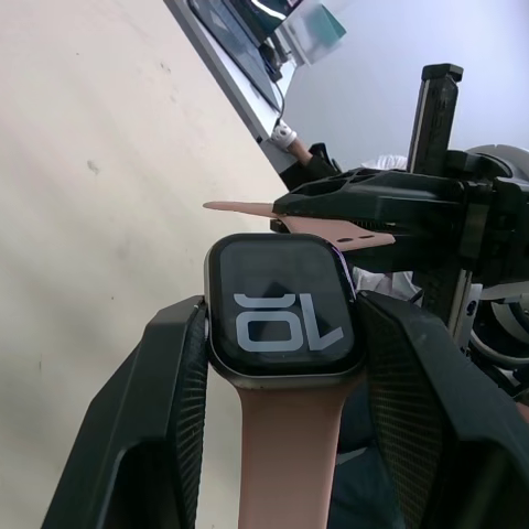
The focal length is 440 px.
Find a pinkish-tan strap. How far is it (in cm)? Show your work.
Pixel: (291, 424)
Edge pixels: (241, 455), (335, 455)
Apparent span = 335 − 241 = 94 px
Physical span ≈ 2.1 cm
Depth = focal length × physical span ÷ apparent span = 440 × 2.1 ÷ 94 = 9.8 cm
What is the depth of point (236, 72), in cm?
86.8
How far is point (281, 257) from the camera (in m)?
0.11
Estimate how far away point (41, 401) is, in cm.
16.5
